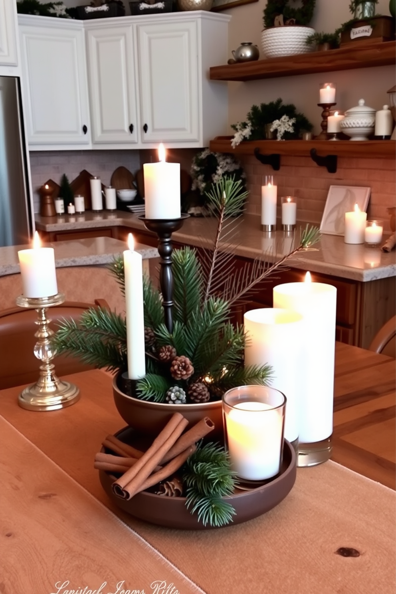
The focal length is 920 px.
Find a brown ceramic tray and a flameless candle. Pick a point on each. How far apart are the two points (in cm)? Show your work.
Brown ceramic tray: at (177, 505), depth ≈ 127.7 cm
Flameless candle: at (313, 353), depth ≈ 143.6 cm
Offset across the image ≈ 28.8 cm
Depth offset = 143.6 - 127.7 = 15.9 cm
Straight-line distance = √(offset across the image² + depth offset²) = √(28.8² + 15.9²) = 32.9 cm
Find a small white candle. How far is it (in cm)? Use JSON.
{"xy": [134, 311], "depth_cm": 134.6}
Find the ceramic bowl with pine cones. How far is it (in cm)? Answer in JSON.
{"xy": [164, 412], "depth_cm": 135.4}
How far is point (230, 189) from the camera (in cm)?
143.9
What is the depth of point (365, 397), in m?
1.82
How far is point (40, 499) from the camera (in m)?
1.40
